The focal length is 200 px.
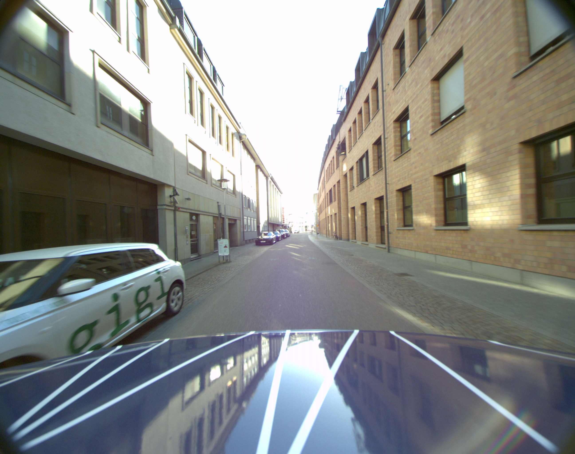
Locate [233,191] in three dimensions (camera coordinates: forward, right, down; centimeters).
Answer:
(1961, -534, -364)

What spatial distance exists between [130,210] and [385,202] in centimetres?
1281

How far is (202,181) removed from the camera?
13.0 metres

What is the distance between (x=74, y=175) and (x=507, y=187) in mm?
11945

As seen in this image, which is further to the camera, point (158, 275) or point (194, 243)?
point (194, 243)

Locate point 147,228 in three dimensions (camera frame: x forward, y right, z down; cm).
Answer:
(904, -631, -5)

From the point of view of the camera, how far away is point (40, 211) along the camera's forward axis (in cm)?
513

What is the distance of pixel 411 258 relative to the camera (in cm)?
962

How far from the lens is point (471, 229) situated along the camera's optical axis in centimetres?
626

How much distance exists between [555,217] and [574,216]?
26.6 inches

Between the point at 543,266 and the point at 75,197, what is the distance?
12.1m

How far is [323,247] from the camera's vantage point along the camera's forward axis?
17782 millimetres

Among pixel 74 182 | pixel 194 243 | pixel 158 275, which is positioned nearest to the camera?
pixel 158 275

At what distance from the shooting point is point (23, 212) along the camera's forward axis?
4821 mm

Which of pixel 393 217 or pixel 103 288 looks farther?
pixel 393 217

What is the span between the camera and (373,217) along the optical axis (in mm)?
14044

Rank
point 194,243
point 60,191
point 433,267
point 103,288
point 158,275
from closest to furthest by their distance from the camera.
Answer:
point 103,288 → point 158,275 → point 60,191 → point 433,267 → point 194,243

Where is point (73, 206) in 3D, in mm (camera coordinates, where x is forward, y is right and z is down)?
(5926, -6316, -672)

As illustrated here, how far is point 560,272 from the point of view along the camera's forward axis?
4195mm

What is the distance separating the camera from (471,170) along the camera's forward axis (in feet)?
20.3

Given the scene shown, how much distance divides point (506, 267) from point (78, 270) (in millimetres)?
8761

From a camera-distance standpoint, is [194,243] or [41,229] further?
[194,243]

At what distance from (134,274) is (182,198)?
828 centimetres
